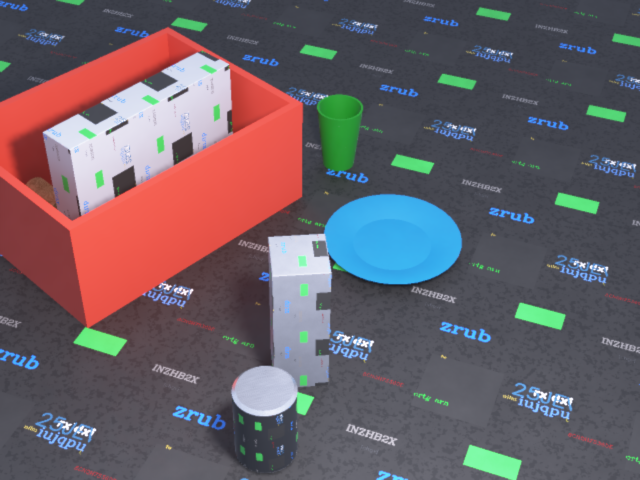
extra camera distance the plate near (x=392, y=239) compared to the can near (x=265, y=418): 0.38 m
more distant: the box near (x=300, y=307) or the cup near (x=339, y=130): the cup
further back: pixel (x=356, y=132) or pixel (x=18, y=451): pixel (x=356, y=132)
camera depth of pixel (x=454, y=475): 1.24 m
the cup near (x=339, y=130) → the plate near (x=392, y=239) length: 0.19 m
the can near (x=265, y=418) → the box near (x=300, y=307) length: 0.15 m
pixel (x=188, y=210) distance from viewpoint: 1.45 m
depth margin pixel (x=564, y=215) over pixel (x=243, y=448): 0.39 m
